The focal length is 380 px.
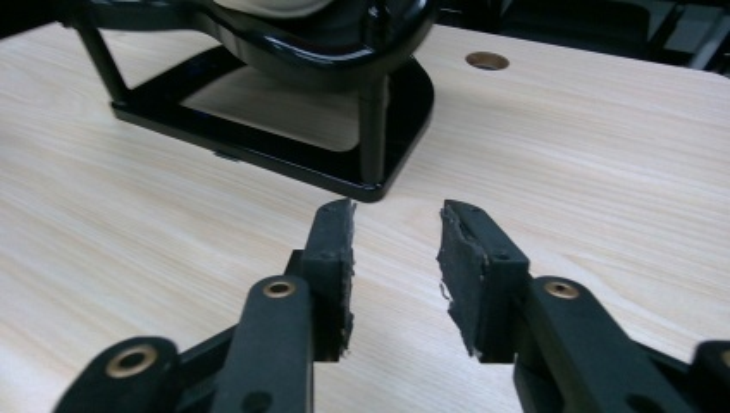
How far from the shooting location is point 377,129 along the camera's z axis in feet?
0.756

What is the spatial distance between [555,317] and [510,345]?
0.019m

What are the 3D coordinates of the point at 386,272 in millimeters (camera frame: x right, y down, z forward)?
(13, 40, 224)

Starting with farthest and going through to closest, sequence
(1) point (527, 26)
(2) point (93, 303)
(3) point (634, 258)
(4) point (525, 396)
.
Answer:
(1) point (527, 26), (3) point (634, 258), (2) point (93, 303), (4) point (525, 396)

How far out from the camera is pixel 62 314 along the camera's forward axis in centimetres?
20.3

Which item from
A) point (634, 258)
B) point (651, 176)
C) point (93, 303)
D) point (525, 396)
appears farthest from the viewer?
point (651, 176)

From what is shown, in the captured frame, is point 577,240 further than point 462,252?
Yes

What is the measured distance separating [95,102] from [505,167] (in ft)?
1.257

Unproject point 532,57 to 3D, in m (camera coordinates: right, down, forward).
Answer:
(0.198, -0.175, 0.438)

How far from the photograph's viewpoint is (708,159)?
0.996 feet

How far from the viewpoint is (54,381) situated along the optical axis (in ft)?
0.586

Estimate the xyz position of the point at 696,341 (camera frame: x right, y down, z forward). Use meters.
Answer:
(0.174, 0.071, 0.195)

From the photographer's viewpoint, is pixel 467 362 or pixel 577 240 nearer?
pixel 467 362

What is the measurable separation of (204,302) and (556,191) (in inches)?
9.81

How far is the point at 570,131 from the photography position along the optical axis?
330 mm

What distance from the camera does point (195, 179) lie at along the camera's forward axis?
0.924 feet

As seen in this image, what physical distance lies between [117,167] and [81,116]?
10.1cm

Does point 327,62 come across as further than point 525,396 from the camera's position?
Yes

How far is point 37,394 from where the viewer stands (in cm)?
17.4

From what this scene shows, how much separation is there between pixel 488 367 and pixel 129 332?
0.610 feet

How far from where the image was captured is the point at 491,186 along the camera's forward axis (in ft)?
0.912

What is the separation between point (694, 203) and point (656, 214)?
0.035 meters

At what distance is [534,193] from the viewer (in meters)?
0.273
